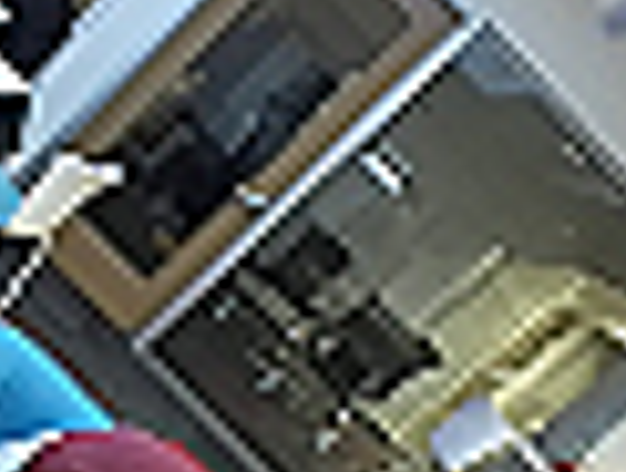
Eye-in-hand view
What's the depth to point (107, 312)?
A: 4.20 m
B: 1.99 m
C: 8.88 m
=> A
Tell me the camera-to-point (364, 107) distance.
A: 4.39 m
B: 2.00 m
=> A
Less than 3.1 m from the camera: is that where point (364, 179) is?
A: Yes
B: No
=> B
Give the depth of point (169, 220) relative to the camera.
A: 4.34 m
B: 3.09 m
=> A
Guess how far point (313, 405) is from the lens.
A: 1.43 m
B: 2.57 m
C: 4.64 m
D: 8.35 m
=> C
